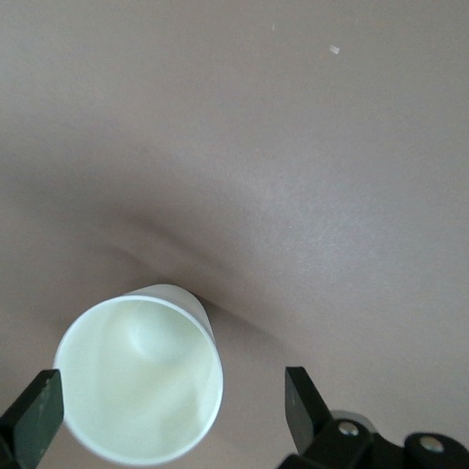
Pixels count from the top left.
### By how much, and which way, is the cup seen at (143, 386) off to the side of the gripper? A rough figure will do. Tell me briefly.
Probably 0.02m left.

### Report the distance the cup seen at (143, 386) lies ahead of the fingertips along the gripper's heading. A rough figure will do. Tell me briefly.
Around 0.04m forward.

### State the up/down offset of the cup seen at (143, 386) from the gripper's pointing line in the gripper frame. A rough figure will do. Tell me briefly.
0.03m down in the tool frame.

